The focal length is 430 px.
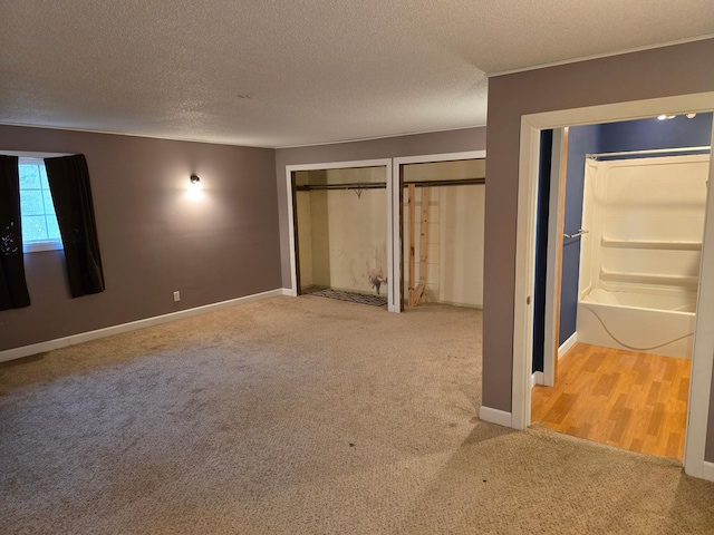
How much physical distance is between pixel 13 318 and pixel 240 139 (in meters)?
3.03

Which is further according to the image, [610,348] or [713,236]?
[610,348]

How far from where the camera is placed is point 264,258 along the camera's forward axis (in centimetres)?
643

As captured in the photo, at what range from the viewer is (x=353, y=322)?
5207mm

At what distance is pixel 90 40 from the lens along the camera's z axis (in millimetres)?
1957

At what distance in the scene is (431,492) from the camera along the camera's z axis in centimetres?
218

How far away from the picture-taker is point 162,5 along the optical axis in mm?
1613

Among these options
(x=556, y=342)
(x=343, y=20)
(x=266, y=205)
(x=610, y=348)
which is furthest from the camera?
(x=266, y=205)

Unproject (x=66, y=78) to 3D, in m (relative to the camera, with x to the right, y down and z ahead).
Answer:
(-1.71, -1.11, 2.54)

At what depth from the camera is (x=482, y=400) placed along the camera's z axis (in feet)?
9.52

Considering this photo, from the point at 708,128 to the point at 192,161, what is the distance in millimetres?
5705

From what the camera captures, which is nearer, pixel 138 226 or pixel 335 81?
pixel 335 81

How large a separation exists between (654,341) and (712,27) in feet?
9.98

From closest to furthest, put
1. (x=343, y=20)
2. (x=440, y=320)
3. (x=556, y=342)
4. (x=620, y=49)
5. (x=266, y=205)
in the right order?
(x=343, y=20), (x=620, y=49), (x=556, y=342), (x=440, y=320), (x=266, y=205)

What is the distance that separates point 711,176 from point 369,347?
9.90ft

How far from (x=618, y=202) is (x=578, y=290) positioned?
137 centimetres

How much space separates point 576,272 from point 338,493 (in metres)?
3.22

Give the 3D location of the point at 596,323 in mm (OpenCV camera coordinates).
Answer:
(2370, 558, 4285)

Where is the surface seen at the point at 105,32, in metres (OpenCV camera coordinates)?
(-1.09, -1.02, 1.87)

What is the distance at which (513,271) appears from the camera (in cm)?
263

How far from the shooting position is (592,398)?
3232mm

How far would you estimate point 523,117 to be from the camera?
8.09 ft

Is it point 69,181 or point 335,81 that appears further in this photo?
point 69,181
